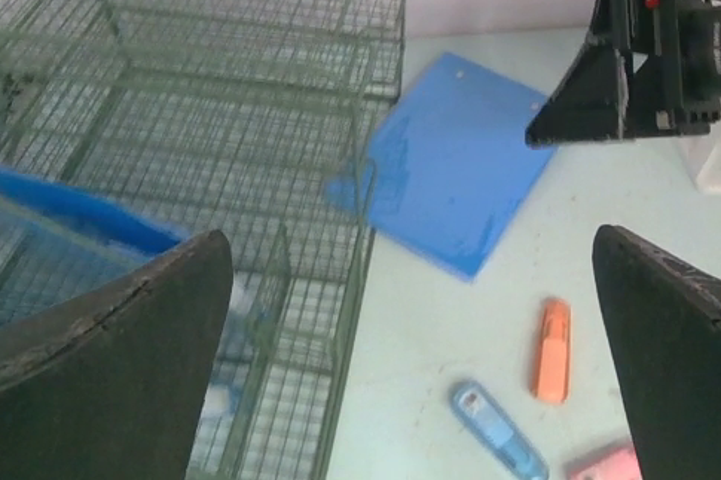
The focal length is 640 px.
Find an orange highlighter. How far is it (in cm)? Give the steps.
Position in the image: (556, 317)
Edges: (549, 401), (556, 299)
Apparent size = √((556 − 549)² + (401 − 299)²) = 102 px
Actual size ≈ 8.3 cm
Distance from the camera = focal length × actual size / apparent size = 640 × 8.3 / 102 = 52.1 cm
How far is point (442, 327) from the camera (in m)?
0.523
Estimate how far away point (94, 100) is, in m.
0.665
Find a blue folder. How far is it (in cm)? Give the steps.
Position in the image: (455, 162)
Edges: (388, 117), (521, 201)
Apparent size = √((521 − 388)² + (201 − 117)²) = 157 px
Actual size ≈ 16.1 cm
Distance from the camera = focal length × actual size / apparent size = 640 × 16.1 / 157 = 65.6 cm
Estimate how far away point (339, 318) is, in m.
0.521
